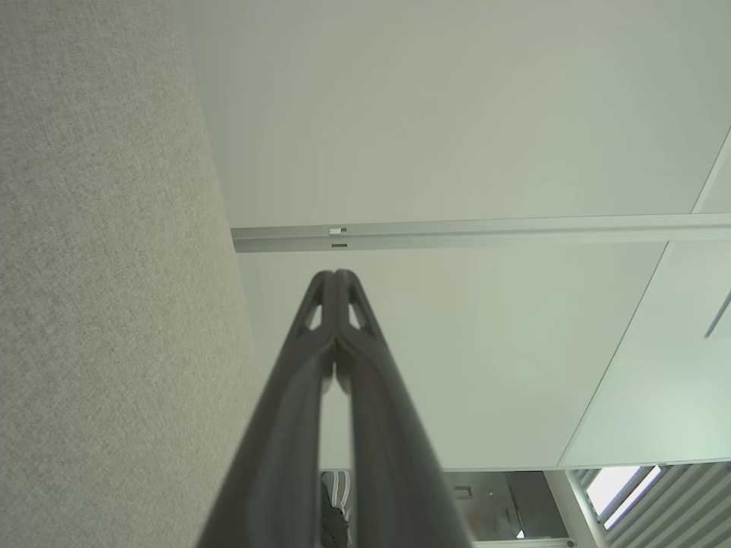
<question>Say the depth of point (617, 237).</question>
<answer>0.810 meters</answer>
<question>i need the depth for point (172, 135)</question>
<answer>0.277 meters</answer>
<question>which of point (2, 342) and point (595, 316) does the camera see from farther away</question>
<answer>point (595, 316)</answer>
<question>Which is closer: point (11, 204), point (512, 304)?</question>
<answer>point (11, 204)</answer>
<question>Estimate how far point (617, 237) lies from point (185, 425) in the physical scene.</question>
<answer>0.868 meters</answer>
